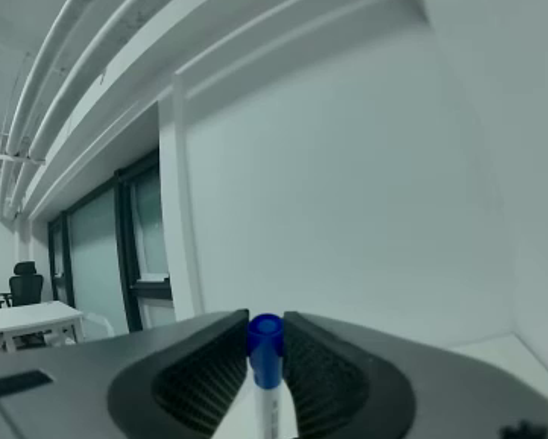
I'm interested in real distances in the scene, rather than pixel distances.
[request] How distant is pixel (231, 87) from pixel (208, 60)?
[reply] 9 in.
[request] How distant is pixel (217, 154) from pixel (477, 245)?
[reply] 30 in.
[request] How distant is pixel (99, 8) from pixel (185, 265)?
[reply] 40 in.
